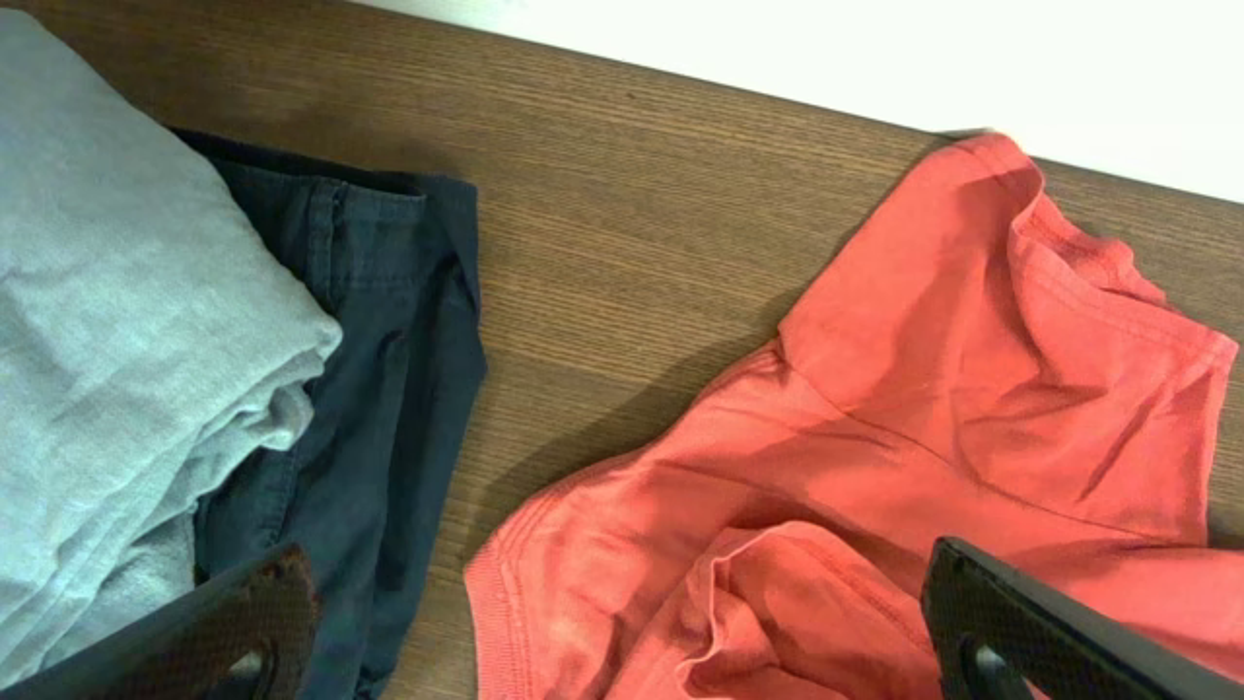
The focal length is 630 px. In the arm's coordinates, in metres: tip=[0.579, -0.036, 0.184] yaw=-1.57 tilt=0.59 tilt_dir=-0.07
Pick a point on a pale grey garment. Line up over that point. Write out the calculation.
Pale grey garment: at (166, 333)
Where the gripper would land: (601, 485)
Offset right in the image ≈ -0.138 m
Offset up in the image ≈ 0.050 m
Image right, in the arm's axes = (cos(yaw), sin(yaw)) = (cos(-1.57), sin(-1.57)) = (0.001, -1.000)
Image up, in the arm's axes = (-sin(yaw), cos(yaw)) = (1.000, 0.001)
Move = offset right · image right + offset up · image up = -0.138 · (0.001, -1.000) + 0.050 · (1.000, 0.001) = (0.050, 0.138) m
Goal = tip + move = (0.579, -0.036) + (0.050, 0.138) = (0.629, 0.102) m
Distance to move = √(0.050² + 0.138²) = 0.147 m
Lined up already (within 0.02 m)? 0.147 ≥ 0.02, so no
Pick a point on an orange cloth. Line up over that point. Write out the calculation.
Orange cloth: at (978, 397)
Where the gripper would land: (601, 485)
Offset right in the image ≈ 0.170 m
Offset up in the image ≈ 0.040 m
Image right, in the arm's axes = (cos(yaw), sin(yaw)) = (cos(-1.57), sin(-1.57)) = (0.001, -1.000)
Image up, in the arm's axes = (-sin(yaw), cos(yaw)) = (1.000, 0.001)
Move = offset right · image right + offset up · image up = 0.170 · (0.001, -1.000) + 0.040 · (1.000, 0.001) = (0.040, -0.170) m
Goal = tip + move = (0.579, -0.036) + (0.040, -0.170) = (0.619, -0.206) m
Distance to move = √(0.040² + (-0.170)²) = 0.175 m
Lined up already (within 0.02 m)? 0.175 ≥ 0.02, so no
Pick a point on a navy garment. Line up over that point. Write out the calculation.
Navy garment: at (370, 232)
Where the gripper would land: (601, 485)
Offset right in the image ≈ -0.090 m
Offset up in the image ≈ 0.095 m
Image right, in the arm's axes = (cos(yaw), sin(yaw)) = (cos(-1.57), sin(-1.57)) = (0.001, -1.000)
Image up, in the arm's axes = (-sin(yaw), cos(yaw)) = (1.000, 0.001)
Move = offset right · image right + offset up · image up = -0.090 · (0.001, -1.000) + 0.095 · (1.000, 0.001) = (0.095, 0.090) m
Goal = tip + move = (0.579, -0.036) + (0.095, 0.090) = (0.674, 0.054) m
Distance to move = √(0.095² + 0.090²) = 0.131 m
Lined up already (within 0.02 m)? 0.131 ≥ 0.02, so no
